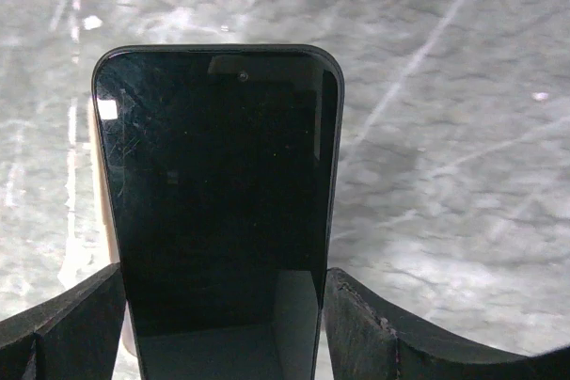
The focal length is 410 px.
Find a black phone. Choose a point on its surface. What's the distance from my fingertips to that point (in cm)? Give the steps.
Where the fingertips would meet: pixel (227, 275), depth ≈ 14.9 cm
Black phone: pixel (217, 115), depth ≈ 11.6 cm
Ahead = object depth − fingertip depth = 11.6 − 14.9 = -3.3 cm
Right of the fingertips ≈ -0.2 cm
Down from the fingertips ≈ -5.0 cm
Distance = √(ahead² + right² + down²) = √((-3.3)² + (-0.2)² + (-5.0)²) = 6.0 cm
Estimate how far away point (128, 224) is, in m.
0.133
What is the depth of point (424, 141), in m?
0.178
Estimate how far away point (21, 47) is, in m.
0.210
